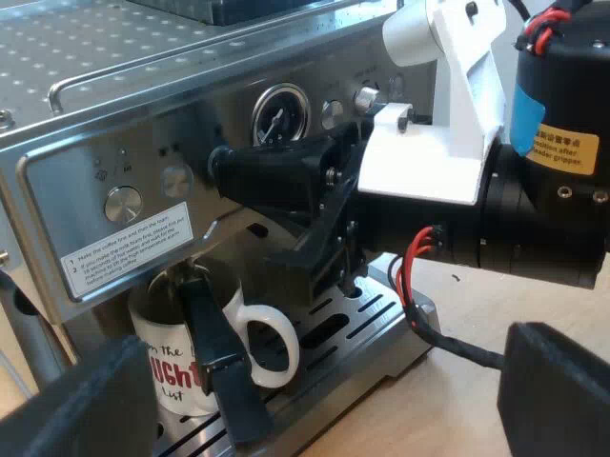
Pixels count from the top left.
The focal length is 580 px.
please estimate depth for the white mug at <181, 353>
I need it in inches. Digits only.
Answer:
15.7
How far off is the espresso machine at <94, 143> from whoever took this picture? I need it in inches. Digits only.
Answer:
10.2
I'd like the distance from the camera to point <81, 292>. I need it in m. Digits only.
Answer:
0.285
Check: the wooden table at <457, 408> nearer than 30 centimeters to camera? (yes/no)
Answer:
no
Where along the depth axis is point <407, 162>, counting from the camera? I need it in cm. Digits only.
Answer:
24.1
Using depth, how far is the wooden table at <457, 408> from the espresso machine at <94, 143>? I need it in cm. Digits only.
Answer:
38.2
